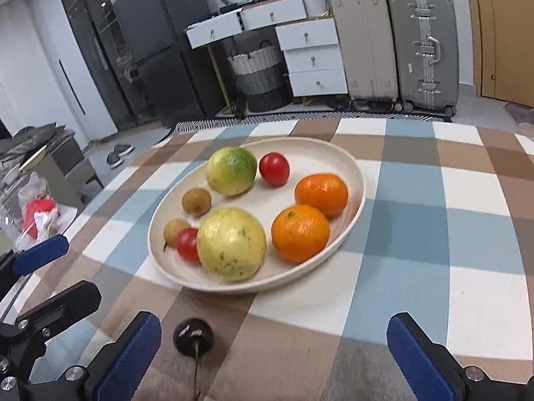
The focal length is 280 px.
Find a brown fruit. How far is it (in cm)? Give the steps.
Position in the image: (197, 200)
Endpoints: (181, 202), (211, 202)
Size in pixels = 211 - 181 = 30 px
Real size ≈ 3.2 cm
Distance from the camera = focal length × real size / size in pixels = 280 × 3.2 / 30 = 29.9 cm
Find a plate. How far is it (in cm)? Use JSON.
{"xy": [309, 155], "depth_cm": 31.1}
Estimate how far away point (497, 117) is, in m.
1.480
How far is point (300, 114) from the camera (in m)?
1.857
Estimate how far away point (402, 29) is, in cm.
116.4
